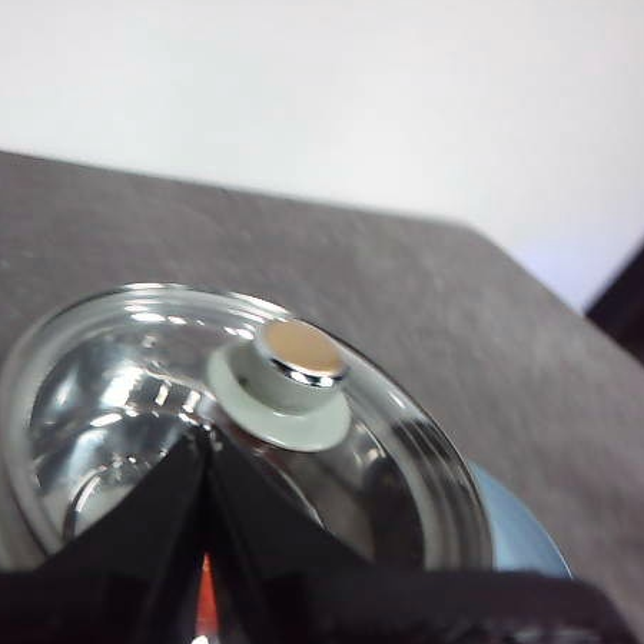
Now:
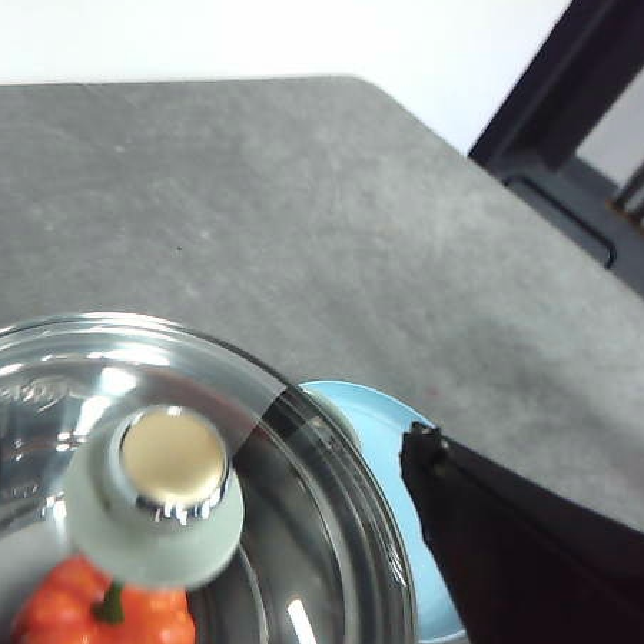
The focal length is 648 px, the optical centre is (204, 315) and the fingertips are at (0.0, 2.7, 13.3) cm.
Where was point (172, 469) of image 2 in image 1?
[300, 355]
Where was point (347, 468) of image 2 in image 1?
[433, 446]
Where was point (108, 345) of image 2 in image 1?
[235, 324]
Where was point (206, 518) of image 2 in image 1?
[321, 392]
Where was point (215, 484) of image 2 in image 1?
[330, 375]
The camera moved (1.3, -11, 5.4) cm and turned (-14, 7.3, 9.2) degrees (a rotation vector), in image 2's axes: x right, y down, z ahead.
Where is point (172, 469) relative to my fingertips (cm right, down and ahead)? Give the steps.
Same point in image 1: (300, 355)
Lens distortion: small
With the camera's turn undone = (300, 355) rotated by (14, -7.3, -9.2) degrees = (210, 187)
Shift in y = 187 - 469 = -282 px
Pixels from centre = 187 - 315 = -128 px
Depth = (focal length × move down - pixels from centre × move ahead) / shift = (648 × (-11) - (-128) × 5.4) / (-282) = (-7128 - (-691.2)) / (-282) = -6436.8 / (-282) = 22.8 cm
Right of the camera = (x - centre x) × depth / focal length = (172 - 204) × 22.8 / 648 = -1.1 cm
Down from the camera = (y - centre y) × depth / focal length = (469 - 315) × 22.8 / 648 = 5.4 cm
From the fingertips = (right, down, depth) - fingertips = (-1.1, 5.4, 22.8) - (0.0, 2.7, 13.3) = (-1.1, 2.7, 9.5) cm
If I closed now, would that point be between the fingertips? no
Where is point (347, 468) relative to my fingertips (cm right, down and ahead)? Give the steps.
Same point in image 1: (433, 446)
Lens distortion: small
With the camera's turn undone = (433, 446) rotated by (14, -7.3, -9.2) degrees = (346, 255)
Shift in y = 255 - 468 = -213 px
Pixels from centre = 255 - 315 = -60 px
Depth = (focal length × move down - pixels from centre × move ahead) / shift = (648 × (-11) - (-60) × 5.4) / (-213) = (-7128 - (-324)) / (-213) = -6804 / (-213) = 31.9 cm
Right of the camera = (x - centre x) × depth / focal length = (347 - 204) × 31.9 / 648 = 7.0 cm
Down from the camera = (y - centre y) × depth / focal length = (468 - 315) × 31.9 / 648 = 7.5 cm
From the fingertips = (right, down, depth) - fingertips = (7.0, 7.5, 31.9) - (0.0, 2.7, 13.3) = (7.0, 4.8, 18.6) cm
If I closed now, would that point be between the fingertips? no
